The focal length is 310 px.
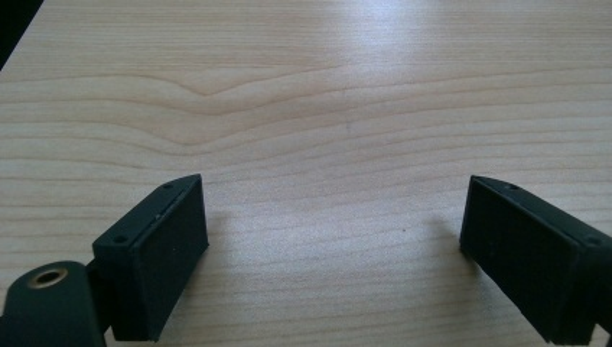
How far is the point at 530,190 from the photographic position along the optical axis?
110 mm

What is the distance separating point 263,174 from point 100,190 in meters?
0.058

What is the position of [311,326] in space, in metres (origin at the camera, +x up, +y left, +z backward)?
(-0.044, -0.001, -0.090)

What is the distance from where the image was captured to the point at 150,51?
0.466 feet

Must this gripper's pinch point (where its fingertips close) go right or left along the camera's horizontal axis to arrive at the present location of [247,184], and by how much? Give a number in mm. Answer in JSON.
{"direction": "left", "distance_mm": 30}

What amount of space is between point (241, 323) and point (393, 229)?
0.055 m

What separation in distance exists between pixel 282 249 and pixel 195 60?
9.4cm

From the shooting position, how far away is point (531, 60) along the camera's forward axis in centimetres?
14.0

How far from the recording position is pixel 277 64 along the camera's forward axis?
0.453ft

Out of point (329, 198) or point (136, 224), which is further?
point (329, 198)

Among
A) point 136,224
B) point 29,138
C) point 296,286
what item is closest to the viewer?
point 136,224

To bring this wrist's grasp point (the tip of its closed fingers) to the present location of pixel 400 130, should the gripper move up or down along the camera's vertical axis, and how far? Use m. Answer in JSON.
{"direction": "up", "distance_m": 0.024}

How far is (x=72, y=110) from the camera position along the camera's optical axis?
4.96 inches

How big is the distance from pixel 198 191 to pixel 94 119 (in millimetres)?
73

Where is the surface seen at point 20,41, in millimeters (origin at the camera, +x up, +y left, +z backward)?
(62, 133, -146)

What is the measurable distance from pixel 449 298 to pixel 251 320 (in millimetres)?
59

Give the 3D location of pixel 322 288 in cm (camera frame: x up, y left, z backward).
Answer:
(-3.5, -0.5, -9.4)

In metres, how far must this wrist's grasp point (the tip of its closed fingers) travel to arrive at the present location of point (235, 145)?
0.041

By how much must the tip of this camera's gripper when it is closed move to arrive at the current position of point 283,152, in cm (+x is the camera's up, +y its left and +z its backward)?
(1.5, 1.8, -0.3)

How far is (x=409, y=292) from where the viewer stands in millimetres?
94

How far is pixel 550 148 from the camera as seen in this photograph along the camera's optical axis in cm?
11.8

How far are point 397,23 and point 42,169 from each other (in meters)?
0.162

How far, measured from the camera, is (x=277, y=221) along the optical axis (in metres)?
0.104

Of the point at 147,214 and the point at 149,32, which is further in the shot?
the point at 149,32

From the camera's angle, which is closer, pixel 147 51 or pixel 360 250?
pixel 360 250

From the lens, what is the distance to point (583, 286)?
0.195 ft

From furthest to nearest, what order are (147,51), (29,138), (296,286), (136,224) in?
(147,51)
(29,138)
(296,286)
(136,224)
